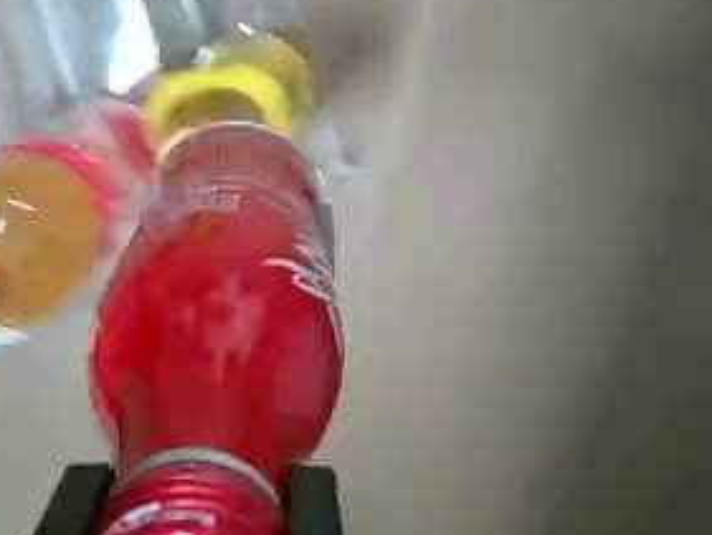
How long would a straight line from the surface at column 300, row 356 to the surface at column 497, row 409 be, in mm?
476
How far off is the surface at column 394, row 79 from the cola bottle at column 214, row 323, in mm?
423
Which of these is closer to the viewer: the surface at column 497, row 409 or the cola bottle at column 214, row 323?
cola bottle at column 214, row 323
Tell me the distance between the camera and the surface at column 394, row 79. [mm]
576
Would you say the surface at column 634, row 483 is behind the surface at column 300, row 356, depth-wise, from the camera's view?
Yes
